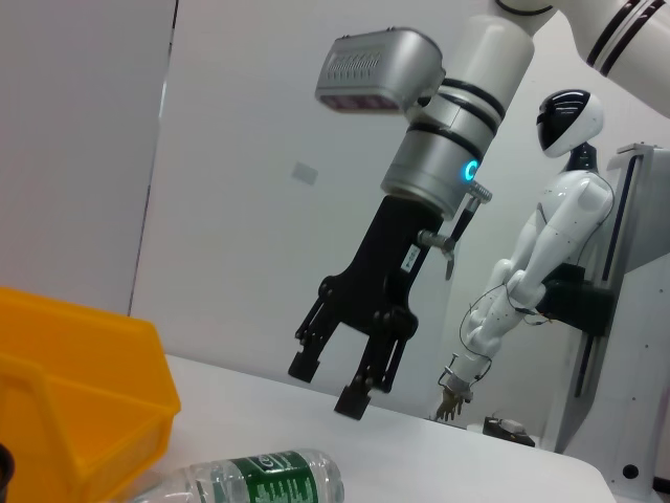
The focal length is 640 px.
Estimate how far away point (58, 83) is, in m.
0.625
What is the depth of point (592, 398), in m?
1.960
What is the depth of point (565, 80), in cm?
238.8
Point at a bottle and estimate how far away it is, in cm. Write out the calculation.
Position in the image: (304, 476)
Edges: (163, 476), (340, 476)
Apparent size = 340 - 163 = 177 px
True size ≈ 12.8 cm
Distance from the camera = focal length · true size / apparent size = 640 · 12.8 / 177 = 46.3 cm
